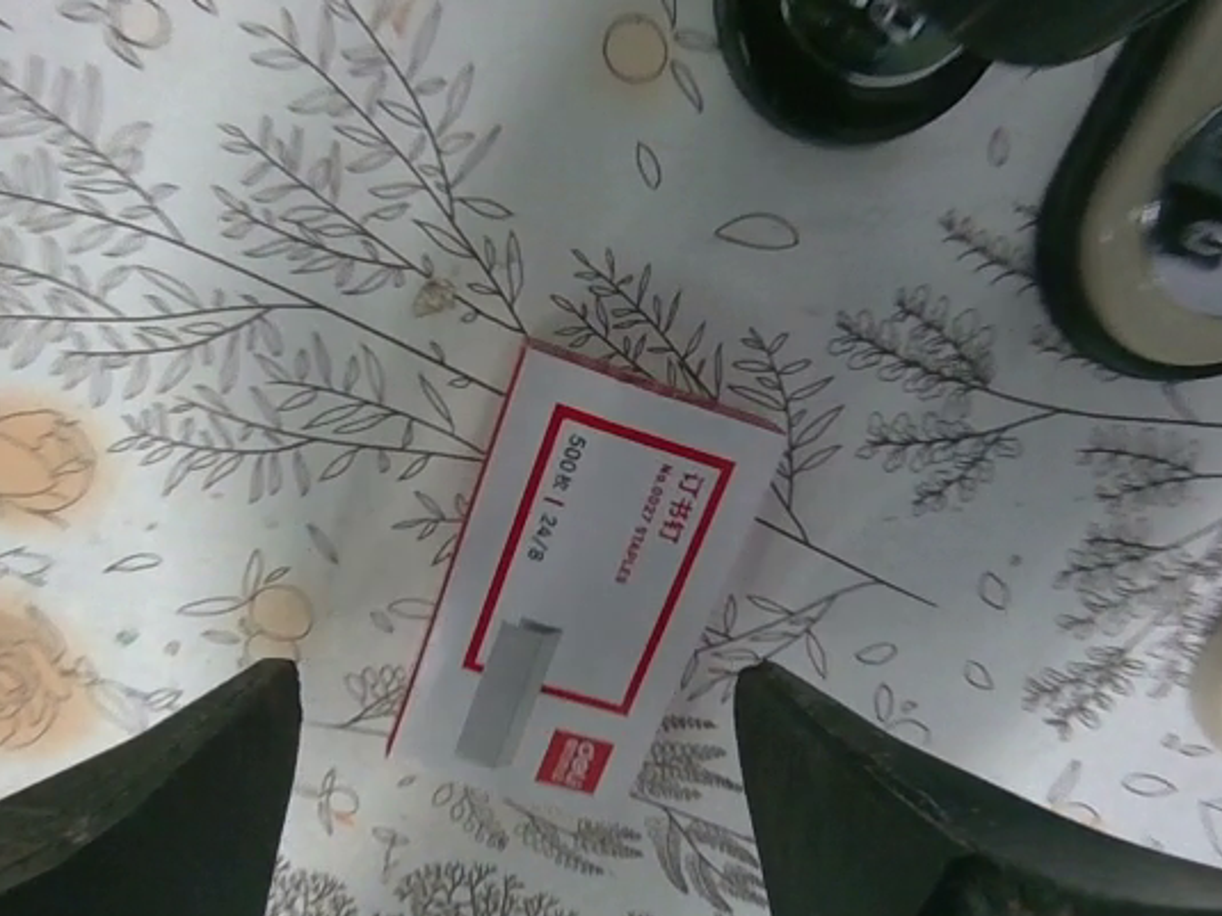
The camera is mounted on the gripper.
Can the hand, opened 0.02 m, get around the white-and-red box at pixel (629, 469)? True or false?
false
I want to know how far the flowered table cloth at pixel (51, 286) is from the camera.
0.140 m
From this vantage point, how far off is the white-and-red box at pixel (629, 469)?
0.146 m
